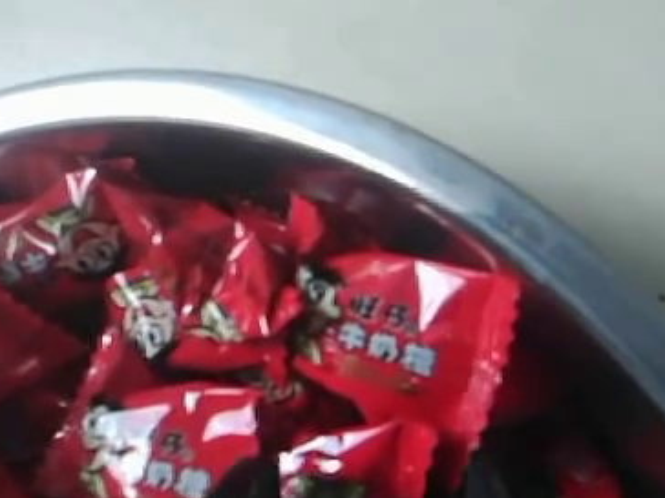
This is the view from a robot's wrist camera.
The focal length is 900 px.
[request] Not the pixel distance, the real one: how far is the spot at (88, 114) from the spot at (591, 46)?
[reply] 8.2 cm
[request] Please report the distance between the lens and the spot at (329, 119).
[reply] 12.3 cm
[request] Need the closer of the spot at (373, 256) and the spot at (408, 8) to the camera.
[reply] the spot at (373, 256)
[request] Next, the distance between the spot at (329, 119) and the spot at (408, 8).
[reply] 5.3 cm
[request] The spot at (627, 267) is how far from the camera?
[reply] 14.0 cm
